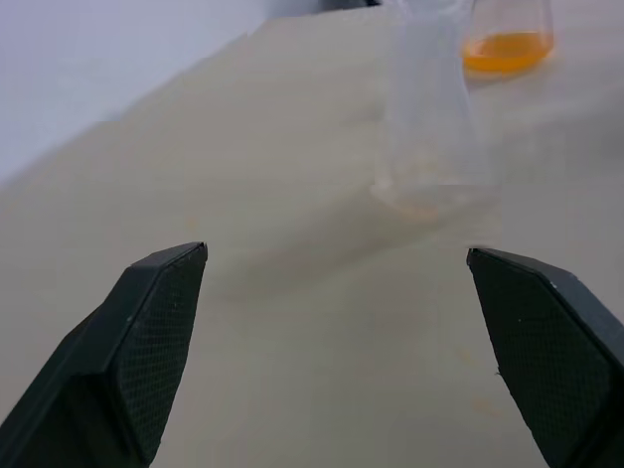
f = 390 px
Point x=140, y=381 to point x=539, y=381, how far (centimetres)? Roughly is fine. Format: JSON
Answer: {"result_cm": 7}
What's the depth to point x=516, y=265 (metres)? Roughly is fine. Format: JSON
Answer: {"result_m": 0.08}
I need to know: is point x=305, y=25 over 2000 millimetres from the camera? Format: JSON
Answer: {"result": false}
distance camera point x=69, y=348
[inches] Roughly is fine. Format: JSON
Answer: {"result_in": 2}
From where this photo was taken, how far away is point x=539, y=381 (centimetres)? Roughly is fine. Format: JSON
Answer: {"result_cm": 7}
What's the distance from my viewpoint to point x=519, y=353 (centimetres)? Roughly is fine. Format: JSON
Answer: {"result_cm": 8}
